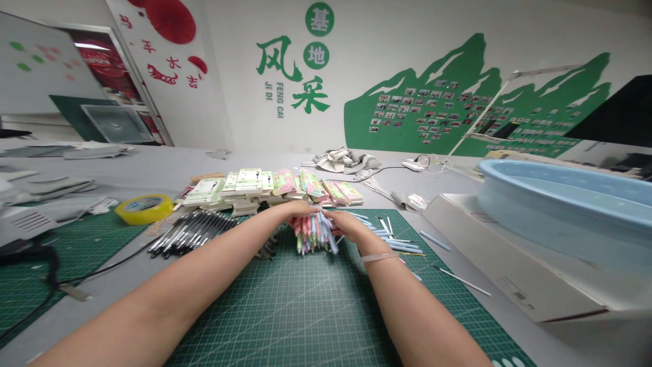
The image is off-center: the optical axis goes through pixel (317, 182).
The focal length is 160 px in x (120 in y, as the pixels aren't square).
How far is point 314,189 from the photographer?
22.78 inches

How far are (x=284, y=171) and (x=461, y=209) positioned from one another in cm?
60.2

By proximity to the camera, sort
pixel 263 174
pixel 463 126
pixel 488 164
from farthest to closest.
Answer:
1. pixel 463 126
2. pixel 263 174
3. pixel 488 164

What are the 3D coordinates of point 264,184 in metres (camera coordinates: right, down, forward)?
(-0.181, 0.007, 0.541)

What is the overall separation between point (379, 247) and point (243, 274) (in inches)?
11.31

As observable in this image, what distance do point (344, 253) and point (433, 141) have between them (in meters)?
4.127

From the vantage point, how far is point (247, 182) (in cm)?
49.2

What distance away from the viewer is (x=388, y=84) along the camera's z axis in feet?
7.933

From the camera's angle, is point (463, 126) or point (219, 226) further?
point (463, 126)

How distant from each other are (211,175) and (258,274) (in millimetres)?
587

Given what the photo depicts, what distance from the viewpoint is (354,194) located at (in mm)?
643

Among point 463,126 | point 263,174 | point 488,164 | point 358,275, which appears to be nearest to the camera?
point 358,275

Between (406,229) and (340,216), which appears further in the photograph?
(406,229)

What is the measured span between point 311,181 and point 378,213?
11.65 inches

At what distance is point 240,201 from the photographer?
1.637ft

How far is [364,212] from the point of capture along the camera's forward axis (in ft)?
1.843

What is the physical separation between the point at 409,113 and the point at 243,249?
145.01 inches

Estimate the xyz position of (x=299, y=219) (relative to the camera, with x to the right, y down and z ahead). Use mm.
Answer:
(-47, 128, 412)

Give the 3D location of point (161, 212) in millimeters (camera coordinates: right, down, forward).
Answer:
(-461, 116, 465)

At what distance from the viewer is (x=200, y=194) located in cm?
52.7

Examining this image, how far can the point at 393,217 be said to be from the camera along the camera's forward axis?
0.550 m

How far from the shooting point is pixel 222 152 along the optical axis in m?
1.065
